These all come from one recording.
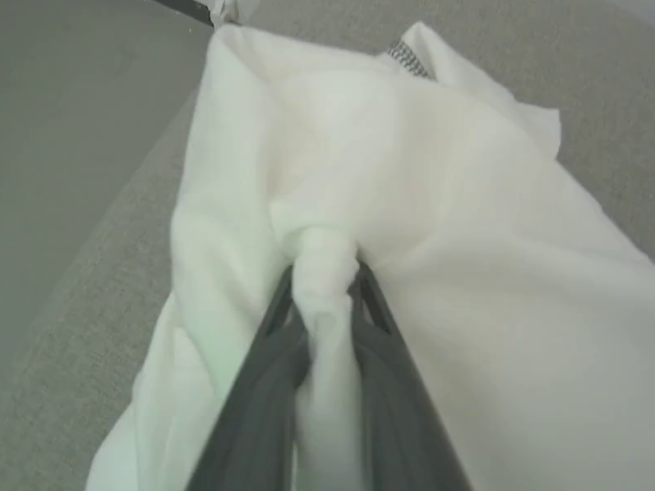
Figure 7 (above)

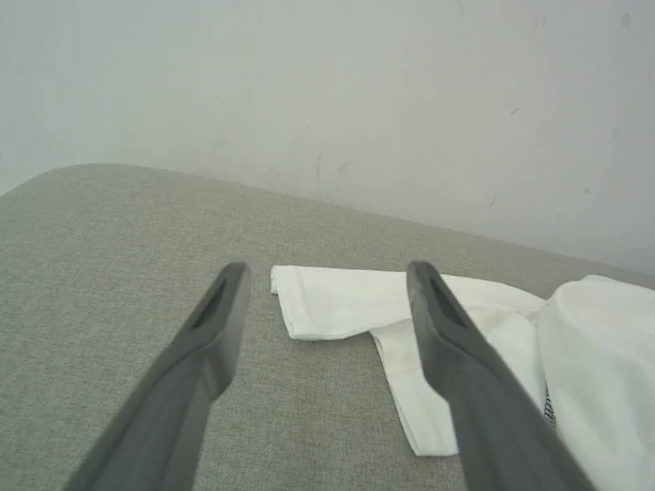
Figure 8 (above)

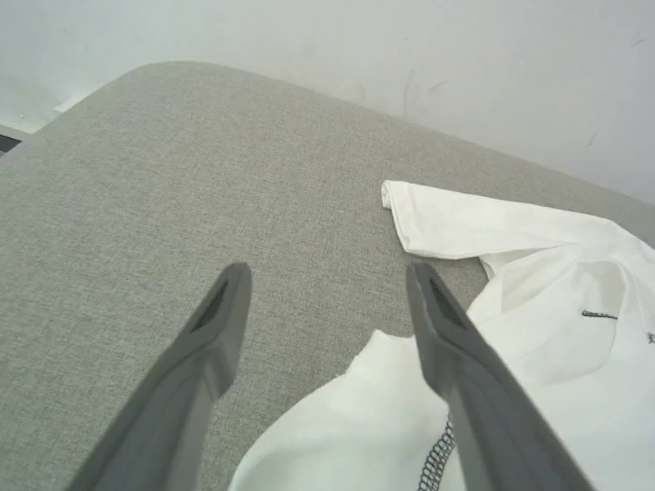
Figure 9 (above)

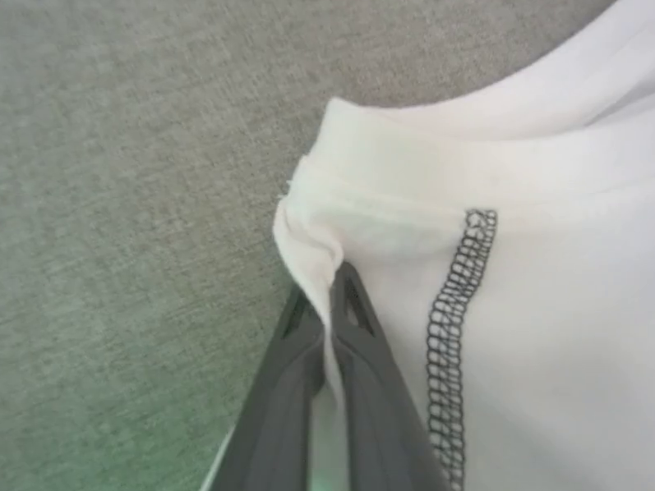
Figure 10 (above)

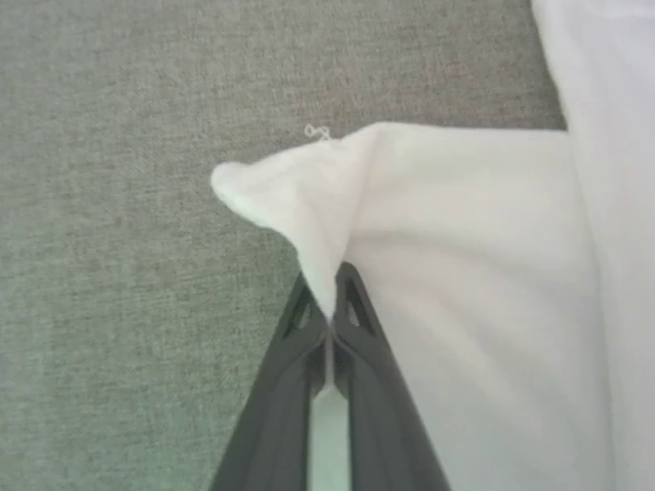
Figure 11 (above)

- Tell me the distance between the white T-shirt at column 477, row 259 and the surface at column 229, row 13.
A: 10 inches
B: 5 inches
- B
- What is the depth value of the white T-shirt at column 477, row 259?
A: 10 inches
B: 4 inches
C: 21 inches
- B
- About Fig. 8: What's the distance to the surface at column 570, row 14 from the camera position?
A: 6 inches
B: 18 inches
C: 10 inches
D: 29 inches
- B
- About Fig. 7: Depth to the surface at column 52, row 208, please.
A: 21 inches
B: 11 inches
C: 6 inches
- A
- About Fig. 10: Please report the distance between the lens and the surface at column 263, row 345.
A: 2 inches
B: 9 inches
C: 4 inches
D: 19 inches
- C
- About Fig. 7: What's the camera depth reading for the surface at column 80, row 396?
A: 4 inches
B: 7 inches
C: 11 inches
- B
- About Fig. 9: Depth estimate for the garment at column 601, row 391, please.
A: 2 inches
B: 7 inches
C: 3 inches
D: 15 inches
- B
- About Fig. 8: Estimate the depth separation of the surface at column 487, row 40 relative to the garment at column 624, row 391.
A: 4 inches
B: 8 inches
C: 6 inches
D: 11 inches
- D
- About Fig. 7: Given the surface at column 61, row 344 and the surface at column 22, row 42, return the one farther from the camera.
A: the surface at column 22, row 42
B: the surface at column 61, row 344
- A
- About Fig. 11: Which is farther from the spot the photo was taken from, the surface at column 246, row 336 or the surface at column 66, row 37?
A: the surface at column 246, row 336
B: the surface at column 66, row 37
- B
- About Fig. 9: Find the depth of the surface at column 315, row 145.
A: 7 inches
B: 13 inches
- B
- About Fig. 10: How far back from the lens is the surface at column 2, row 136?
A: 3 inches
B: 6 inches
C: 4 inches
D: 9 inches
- C
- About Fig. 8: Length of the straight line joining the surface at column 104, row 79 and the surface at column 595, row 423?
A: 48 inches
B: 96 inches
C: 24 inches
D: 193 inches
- C
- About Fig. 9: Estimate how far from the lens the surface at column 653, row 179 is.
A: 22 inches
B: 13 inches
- A
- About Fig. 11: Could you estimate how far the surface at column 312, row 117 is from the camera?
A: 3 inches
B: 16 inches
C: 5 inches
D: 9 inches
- C
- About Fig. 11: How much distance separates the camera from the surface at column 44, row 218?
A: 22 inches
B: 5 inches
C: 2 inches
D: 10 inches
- B
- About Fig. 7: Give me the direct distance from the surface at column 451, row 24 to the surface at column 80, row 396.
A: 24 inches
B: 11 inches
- B
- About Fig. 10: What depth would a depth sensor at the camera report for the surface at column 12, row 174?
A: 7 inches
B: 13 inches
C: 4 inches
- C
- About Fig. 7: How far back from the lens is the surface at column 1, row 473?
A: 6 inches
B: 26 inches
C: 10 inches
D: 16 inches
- A
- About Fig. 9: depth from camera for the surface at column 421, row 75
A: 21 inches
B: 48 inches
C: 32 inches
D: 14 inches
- A
